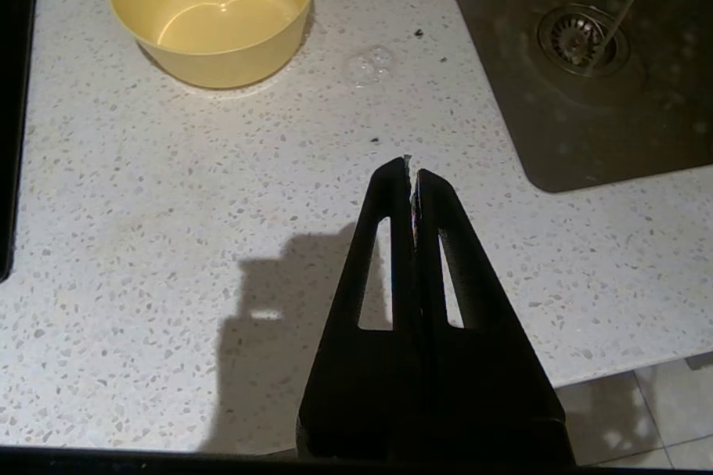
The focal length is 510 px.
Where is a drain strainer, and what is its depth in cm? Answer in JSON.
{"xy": [573, 27], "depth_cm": 65.6}
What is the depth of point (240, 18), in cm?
35.6
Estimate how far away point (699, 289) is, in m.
0.282
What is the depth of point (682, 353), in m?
0.265
